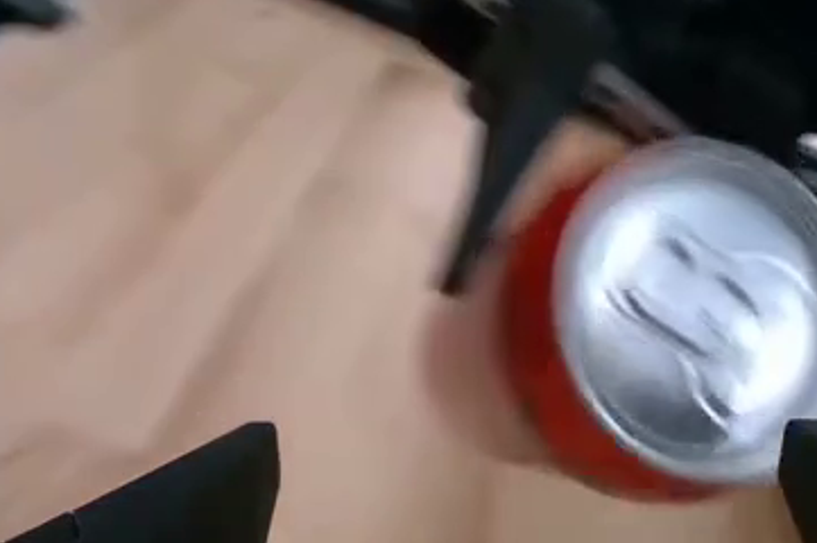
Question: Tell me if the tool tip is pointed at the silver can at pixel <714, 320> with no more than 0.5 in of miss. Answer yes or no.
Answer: no

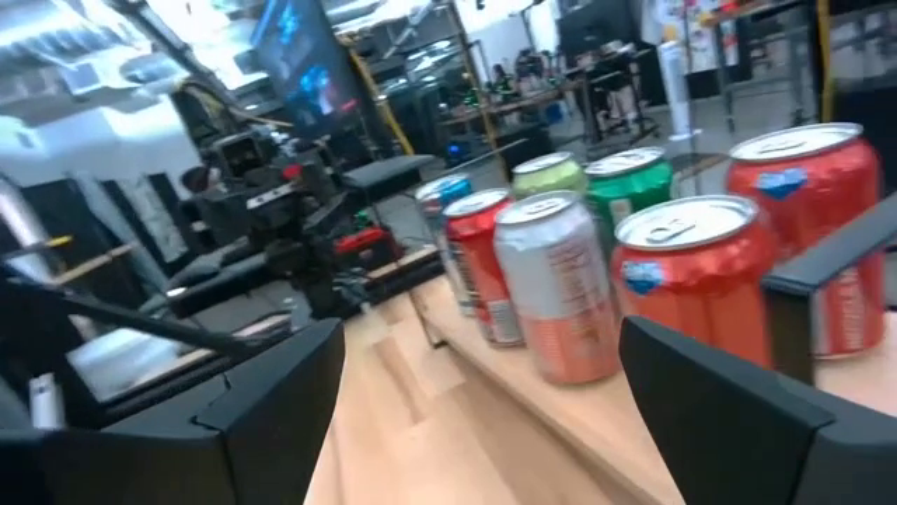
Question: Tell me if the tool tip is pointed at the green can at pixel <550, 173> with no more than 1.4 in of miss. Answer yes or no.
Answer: no

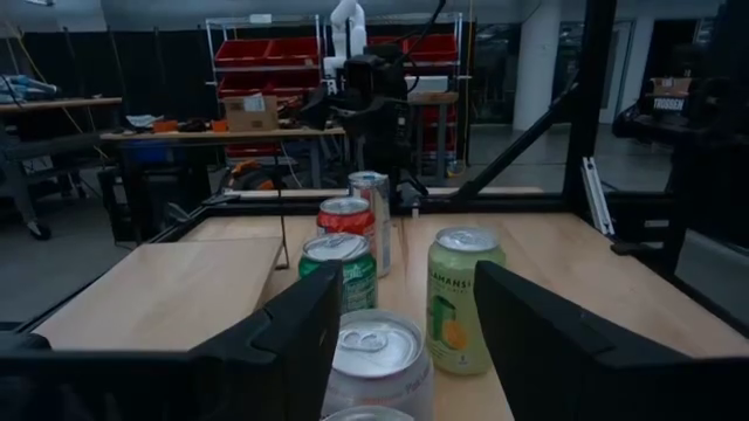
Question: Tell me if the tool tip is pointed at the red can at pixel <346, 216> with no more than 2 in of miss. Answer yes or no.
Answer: no

